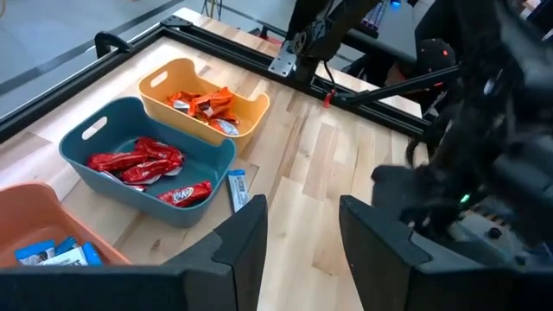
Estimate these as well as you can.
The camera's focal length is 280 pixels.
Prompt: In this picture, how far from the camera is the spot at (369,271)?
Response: 8cm

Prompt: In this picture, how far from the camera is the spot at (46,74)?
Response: 168cm

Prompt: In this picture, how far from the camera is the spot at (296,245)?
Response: 43cm

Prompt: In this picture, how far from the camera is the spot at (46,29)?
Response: 194cm

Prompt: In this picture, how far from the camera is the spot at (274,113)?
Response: 63cm

